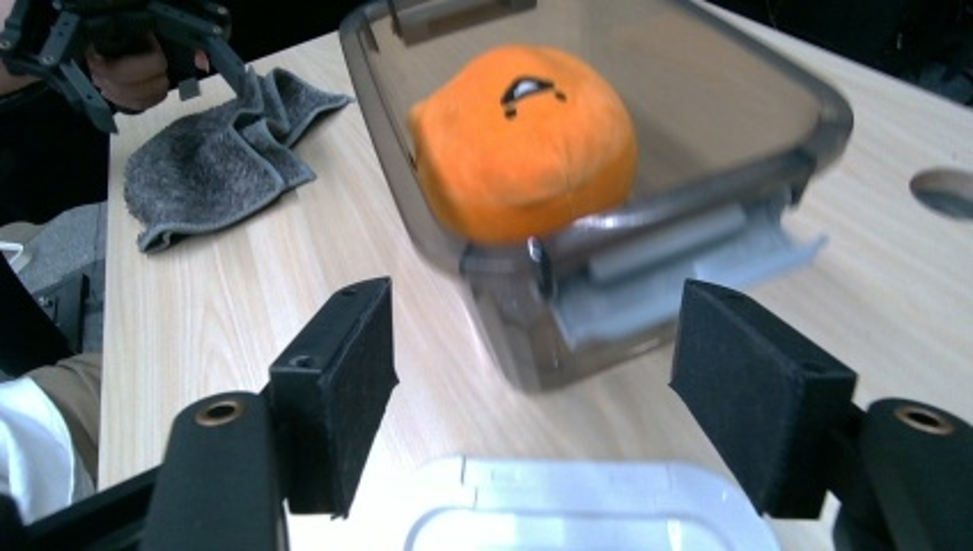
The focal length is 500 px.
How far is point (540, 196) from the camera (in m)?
0.23
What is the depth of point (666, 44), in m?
0.26
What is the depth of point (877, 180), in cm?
32.2
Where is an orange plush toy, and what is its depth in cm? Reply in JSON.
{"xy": [522, 132], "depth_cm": 23.3}
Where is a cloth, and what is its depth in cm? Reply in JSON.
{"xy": [212, 171], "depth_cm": 39.5}
